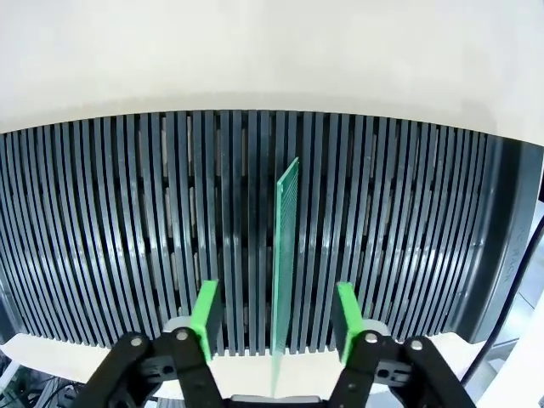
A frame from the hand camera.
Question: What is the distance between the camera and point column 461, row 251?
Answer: 211mm

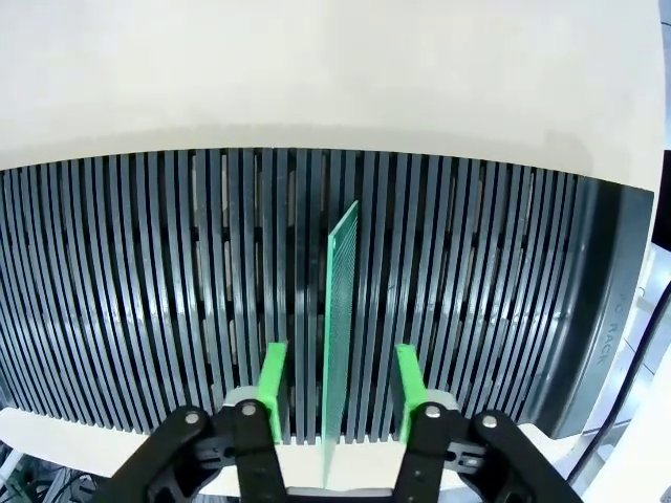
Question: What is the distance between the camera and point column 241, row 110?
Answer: 179mm

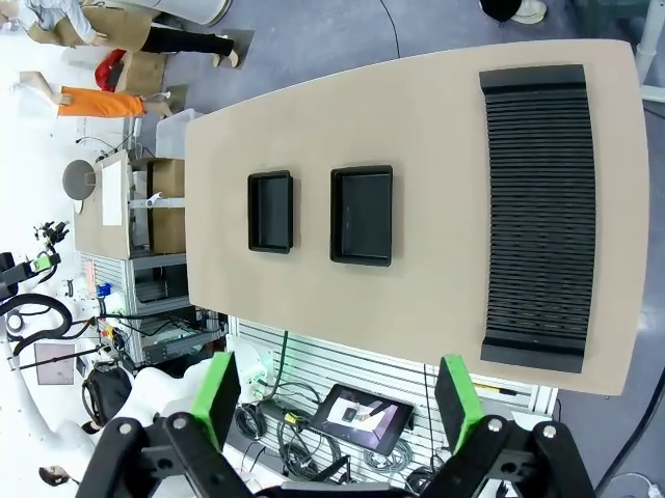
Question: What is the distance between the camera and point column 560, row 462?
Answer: 73mm

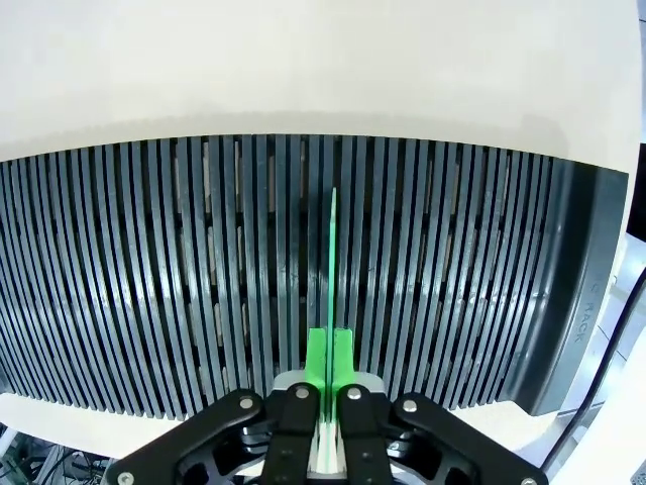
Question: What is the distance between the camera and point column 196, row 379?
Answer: 205mm

